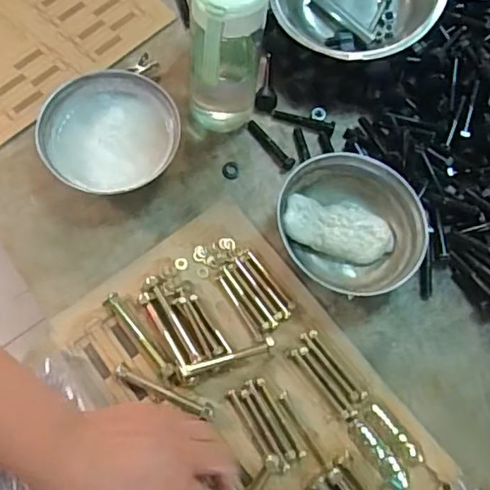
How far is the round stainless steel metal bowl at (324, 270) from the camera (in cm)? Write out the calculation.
Opposite edges: (277, 224), (428, 224)
Real size ~ 15.7 cm
Size in pixels = 428 - 277 = 151 px
Focal length ~ 560 px
Distance from the camera = focal length * real size / size in pixels = 560 * 15.7 / 151 = 58.2 cm
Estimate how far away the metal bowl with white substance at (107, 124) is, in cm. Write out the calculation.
Opposite edges: (34, 131), (180, 131)
Real size ~ 16.0 cm
Size in pixels = 180 - 34 = 146 px
Distance from the camera = focal length * real size / size in pixels = 560 * 16.0 / 146 = 61.4 cm
